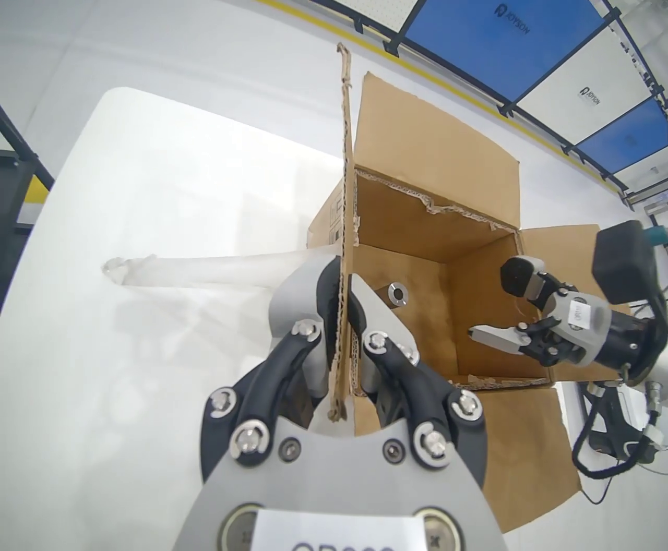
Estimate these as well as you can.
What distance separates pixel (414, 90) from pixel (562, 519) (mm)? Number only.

3017

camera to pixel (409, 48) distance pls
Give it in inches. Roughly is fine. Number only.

76

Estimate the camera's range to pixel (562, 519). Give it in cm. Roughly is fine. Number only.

125

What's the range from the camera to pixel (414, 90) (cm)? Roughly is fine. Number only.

186

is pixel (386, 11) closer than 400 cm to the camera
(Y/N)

Y

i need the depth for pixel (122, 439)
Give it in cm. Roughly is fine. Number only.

24

